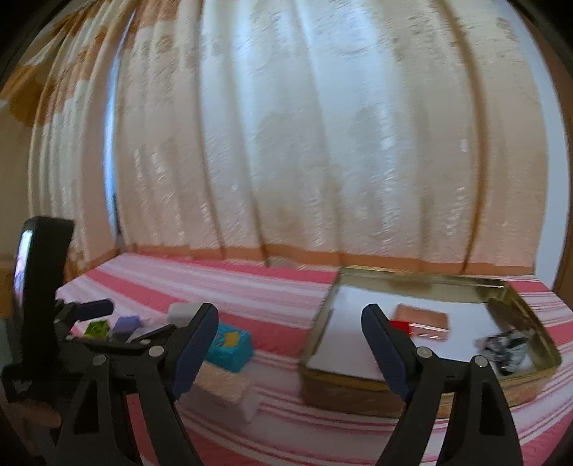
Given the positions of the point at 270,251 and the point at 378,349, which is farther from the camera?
the point at 270,251

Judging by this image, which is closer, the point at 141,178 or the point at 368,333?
the point at 368,333

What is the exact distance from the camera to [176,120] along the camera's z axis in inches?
14.14

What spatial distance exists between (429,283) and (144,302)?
1.507 feet

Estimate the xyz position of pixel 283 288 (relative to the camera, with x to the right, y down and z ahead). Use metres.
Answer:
(-0.009, 0.069, 0.360)

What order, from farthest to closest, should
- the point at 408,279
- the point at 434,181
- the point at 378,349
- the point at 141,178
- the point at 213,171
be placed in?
the point at 141,178
the point at 213,171
the point at 434,181
the point at 408,279
the point at 378,349

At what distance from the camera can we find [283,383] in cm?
18.1

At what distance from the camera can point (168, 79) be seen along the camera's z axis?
0.333m

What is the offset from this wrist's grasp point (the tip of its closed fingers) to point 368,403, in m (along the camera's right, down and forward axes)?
(0.060, 0.084, 0.000)

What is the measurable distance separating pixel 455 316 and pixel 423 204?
0.201 metres

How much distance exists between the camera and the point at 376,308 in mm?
101

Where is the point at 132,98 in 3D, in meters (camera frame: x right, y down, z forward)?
(-0.416, -0.396, 0.370)

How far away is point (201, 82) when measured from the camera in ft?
1.045

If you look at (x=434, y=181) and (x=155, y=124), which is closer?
(x=434, y=181)

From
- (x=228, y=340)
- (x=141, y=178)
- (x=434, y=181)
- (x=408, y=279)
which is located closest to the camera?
(x=228, y=340)

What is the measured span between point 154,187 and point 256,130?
0.284 m

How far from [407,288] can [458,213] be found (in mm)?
182

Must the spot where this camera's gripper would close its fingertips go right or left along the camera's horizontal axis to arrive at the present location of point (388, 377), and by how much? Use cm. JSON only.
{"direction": "right", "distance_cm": 3.9}

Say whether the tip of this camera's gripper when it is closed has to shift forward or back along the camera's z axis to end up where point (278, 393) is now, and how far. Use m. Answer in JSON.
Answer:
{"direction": "forward", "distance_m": 0.041}

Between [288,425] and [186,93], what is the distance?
21.43 inches

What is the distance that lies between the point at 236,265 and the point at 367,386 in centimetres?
37.7

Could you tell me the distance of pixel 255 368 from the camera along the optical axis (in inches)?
7.90

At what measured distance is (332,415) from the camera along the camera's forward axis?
0.143 m

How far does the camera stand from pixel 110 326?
23.6 cm

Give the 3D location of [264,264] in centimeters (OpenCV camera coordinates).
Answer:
(-5.1, 3.5, 45.4)

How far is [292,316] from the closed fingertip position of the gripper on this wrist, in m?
0.168

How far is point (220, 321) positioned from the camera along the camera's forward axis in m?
0.278
